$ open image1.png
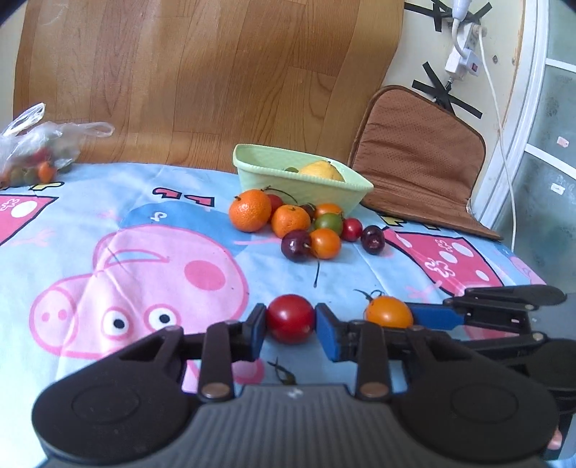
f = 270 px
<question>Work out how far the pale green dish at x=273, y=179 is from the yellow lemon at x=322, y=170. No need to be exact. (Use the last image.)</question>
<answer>7 cm.</answer>
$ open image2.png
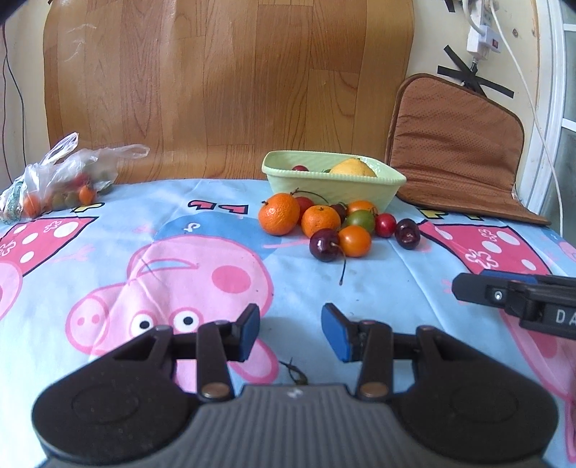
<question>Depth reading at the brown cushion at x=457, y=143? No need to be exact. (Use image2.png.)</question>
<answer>43 cm.</answer>
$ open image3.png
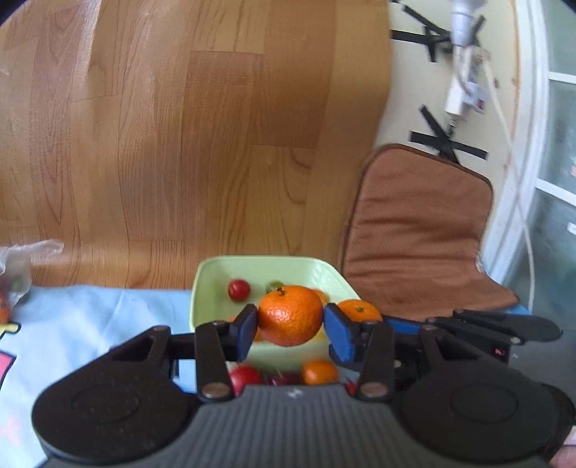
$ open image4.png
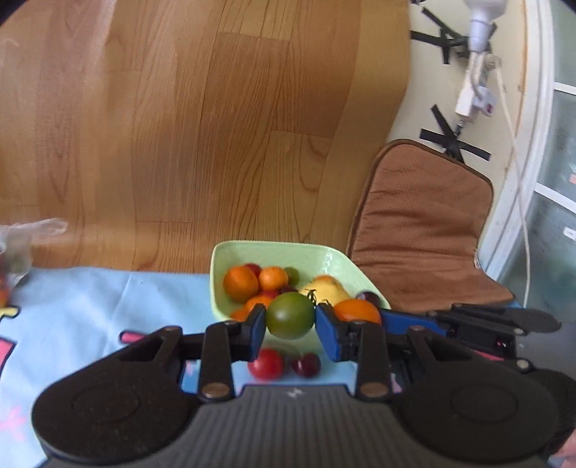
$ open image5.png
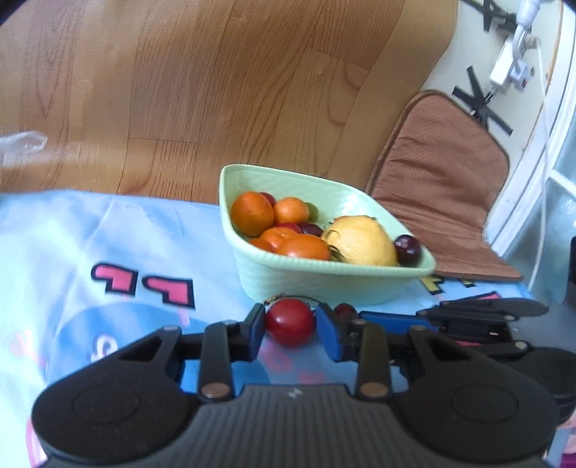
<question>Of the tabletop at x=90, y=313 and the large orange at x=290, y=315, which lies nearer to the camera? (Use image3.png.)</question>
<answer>The large orange.</answer>
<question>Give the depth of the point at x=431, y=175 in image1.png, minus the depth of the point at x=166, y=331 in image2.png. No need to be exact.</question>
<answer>43 cm.</answer>
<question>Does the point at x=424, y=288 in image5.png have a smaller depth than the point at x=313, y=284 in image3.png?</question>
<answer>Yes.</answer>
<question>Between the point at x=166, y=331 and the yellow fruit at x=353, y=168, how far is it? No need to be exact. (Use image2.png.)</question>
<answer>26 cm.</answer>
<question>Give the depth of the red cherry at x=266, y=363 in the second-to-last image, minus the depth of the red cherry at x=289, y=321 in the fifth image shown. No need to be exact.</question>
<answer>6 cm.</answer>
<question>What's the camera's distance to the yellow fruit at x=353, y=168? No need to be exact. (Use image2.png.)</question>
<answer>29 cm.</answer>
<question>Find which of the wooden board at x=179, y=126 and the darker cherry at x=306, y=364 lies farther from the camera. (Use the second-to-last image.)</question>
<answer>The wooden board.</answer>
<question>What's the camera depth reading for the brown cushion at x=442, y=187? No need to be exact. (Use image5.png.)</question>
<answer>40 cm.</answer>
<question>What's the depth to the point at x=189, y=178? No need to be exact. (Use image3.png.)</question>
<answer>32 cm.</answer>
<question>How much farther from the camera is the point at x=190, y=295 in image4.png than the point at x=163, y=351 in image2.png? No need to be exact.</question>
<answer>22 cm.</answer>
